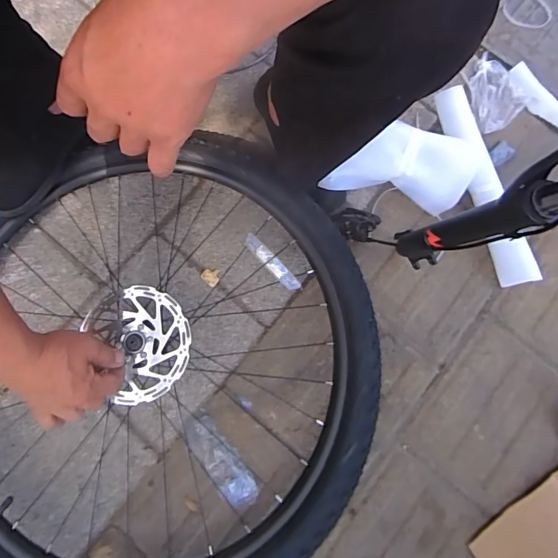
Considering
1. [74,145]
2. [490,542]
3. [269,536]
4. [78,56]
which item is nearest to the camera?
[78,56]

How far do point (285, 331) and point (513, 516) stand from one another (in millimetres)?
417

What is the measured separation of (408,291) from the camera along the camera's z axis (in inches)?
29.37

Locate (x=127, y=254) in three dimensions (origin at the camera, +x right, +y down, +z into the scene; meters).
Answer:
(-0.260, -0.044, 0.693)

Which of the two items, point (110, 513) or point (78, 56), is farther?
point (110, 513)

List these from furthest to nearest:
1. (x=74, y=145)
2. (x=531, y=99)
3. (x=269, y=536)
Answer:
(x=531, y=99)
(x=74, y=145)
(x=269, y=536)

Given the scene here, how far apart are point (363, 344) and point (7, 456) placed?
0.553 m

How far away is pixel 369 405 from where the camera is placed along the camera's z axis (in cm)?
60.4

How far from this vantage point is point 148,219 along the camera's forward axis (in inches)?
27.69

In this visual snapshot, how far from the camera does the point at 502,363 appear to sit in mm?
741

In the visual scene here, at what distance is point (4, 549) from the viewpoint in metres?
0.551

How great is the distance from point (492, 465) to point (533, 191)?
0.476 meters

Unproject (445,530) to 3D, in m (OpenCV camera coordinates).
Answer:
(0.234, 0.357, 0.709)

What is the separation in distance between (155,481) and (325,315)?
36.0 centimetres

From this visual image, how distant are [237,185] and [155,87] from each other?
435 mm

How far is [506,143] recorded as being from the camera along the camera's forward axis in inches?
31.22

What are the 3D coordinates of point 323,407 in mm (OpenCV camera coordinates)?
(62, 191, 698)

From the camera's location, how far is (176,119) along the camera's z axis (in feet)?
0.836

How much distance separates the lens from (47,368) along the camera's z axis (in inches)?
17.54

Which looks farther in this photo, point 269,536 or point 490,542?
point 490,542

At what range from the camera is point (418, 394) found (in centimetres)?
72.3

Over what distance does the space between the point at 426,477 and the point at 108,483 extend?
469 millimetres

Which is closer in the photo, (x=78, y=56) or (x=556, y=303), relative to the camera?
(x=78, y=56)
